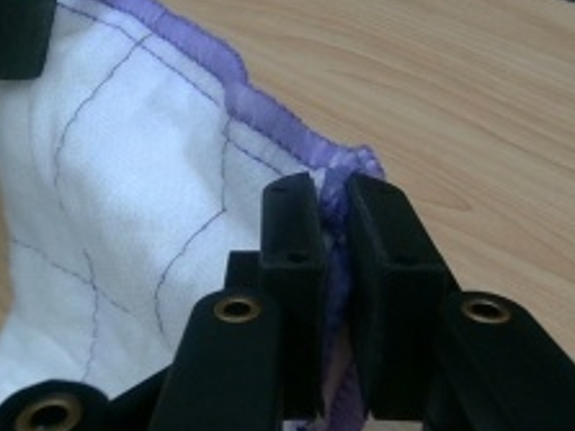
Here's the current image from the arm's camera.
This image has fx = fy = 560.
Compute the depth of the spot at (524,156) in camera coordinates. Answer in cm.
27.1
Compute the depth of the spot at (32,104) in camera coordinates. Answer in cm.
12.7
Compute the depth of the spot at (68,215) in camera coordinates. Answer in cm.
12.7
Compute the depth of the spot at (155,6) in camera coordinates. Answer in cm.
12.5
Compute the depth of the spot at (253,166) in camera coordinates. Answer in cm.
9.9
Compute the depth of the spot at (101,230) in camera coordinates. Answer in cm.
11.2
